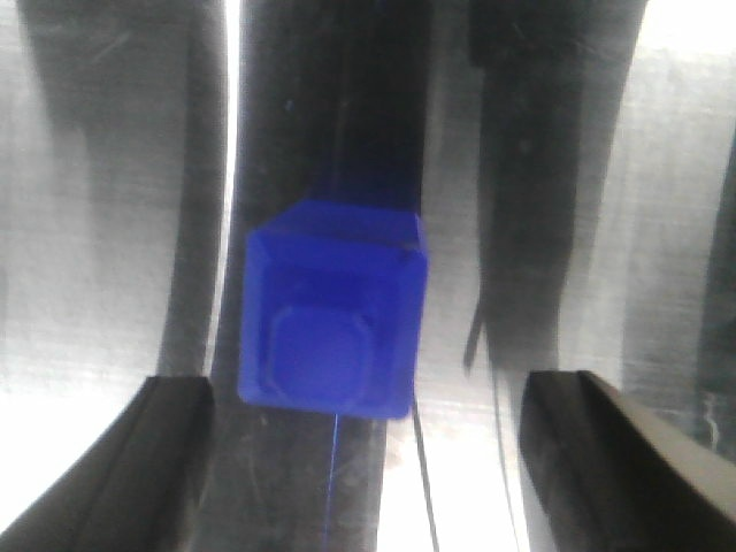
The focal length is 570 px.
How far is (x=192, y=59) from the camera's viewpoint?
18.9 centimetres

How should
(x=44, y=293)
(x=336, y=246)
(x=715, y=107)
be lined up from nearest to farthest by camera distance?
(x=336, y=246) → (x=715, y=107) → (x=44, y=293)

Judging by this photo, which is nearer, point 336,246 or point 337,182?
point 336,246

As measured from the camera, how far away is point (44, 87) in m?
0.192

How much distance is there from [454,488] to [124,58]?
0.191 meters

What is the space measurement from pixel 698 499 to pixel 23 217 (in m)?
0.212

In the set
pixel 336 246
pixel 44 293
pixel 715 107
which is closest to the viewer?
pixel 336 246

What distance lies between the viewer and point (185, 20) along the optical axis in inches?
7.36

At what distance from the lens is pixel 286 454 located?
21.4cm

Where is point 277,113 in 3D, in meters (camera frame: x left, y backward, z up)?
(0.030, -0.191, 0.048)

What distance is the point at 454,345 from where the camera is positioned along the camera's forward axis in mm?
204

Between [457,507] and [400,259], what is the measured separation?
127mm

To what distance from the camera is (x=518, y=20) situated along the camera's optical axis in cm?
18.3

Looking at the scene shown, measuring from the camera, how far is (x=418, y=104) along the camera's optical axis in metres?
0.189

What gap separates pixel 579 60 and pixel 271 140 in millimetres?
103

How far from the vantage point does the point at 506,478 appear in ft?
0.699

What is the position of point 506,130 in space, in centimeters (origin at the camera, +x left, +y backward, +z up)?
(-4.6, -18.9, 4.2)

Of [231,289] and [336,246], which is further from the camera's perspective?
[231,289]

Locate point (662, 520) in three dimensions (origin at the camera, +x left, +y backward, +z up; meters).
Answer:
(-0.037, -0.072, -0.033)

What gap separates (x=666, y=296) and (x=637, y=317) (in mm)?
12

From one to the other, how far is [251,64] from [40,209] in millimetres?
89

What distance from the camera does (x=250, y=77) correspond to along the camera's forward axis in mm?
189
